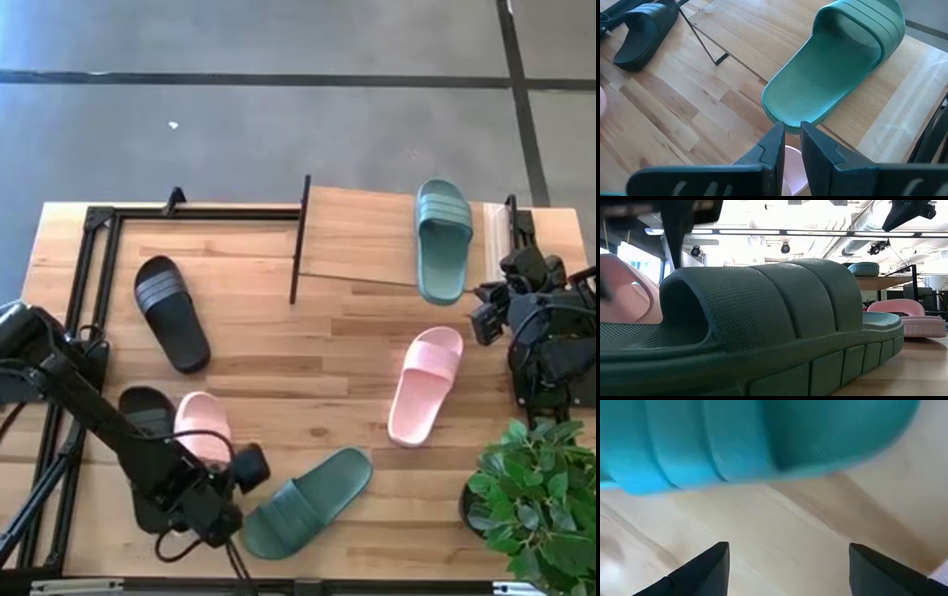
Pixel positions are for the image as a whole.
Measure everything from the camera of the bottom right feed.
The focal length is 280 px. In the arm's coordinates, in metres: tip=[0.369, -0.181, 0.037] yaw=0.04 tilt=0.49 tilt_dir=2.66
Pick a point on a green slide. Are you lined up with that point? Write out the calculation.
Green slide: at (714, 411)
Going straight down, the gripper lands at: (825, 532)
Error right in the image ≈ -0.034 m
Error up in the image ≈ 0.058 m
Image right, in the arm's axes = (cos(yaw), sin(yaw)) = (cos(0.04), sin(0.04)) = (0.999, 0.040)
Image up, in the arm's axes = (-sin(yaw), cos(yaw)) = (-0.040, 0.999)
Move = error right × image right + error up × image up = -0.034 × (0.999, 0.040) + 0.058 × (-0.040, 0.999) = (-0.036, 0.057) m
Target = tip + move = (0.369, -0.181) + (-0.036, 0.057) = (0.333, -0.124) m
Distance to move = √((-0.036)² + 0.057²) = 0.067 m
Lined up (within 0.02 m)? 0.067 ≥ 0.02, so no
